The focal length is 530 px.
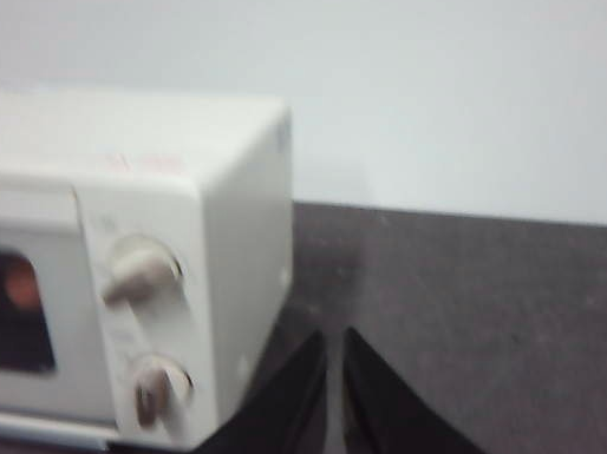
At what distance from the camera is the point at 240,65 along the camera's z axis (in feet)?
2.26

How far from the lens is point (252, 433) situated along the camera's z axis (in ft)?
0.26

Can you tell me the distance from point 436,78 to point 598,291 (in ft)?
1.01

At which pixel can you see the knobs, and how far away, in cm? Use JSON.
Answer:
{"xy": [141, 274], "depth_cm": 26.6}

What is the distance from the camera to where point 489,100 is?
650mm

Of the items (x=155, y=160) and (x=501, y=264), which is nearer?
(x=155, y=160)

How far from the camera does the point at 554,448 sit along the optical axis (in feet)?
1.19

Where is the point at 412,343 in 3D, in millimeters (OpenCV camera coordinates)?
(96, 103, 467)

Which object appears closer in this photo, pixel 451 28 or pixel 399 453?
pixel 399 453

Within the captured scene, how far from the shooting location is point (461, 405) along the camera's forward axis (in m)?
0.40

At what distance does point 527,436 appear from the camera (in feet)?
1.22

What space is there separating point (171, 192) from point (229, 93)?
0.48m

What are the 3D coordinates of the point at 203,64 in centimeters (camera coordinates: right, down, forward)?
(-12.9, -21.1, 69.5)

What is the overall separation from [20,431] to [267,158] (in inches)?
9.20

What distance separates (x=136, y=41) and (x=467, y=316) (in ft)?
1.74

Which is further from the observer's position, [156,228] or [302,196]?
[302,196]

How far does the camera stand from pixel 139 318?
0.29 m

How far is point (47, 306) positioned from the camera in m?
0.30
